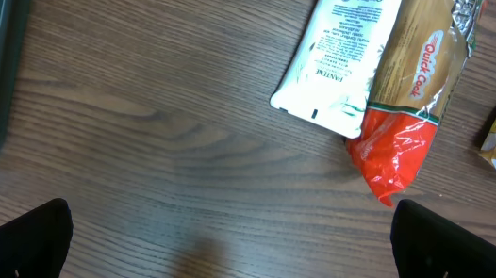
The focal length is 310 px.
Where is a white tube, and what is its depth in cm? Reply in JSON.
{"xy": [322, 93], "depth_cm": 24.5}
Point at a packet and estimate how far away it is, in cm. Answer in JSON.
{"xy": [431, 42], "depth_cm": 21.1}
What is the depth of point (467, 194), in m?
0.271
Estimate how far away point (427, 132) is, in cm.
20.8
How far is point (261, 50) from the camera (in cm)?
26.8
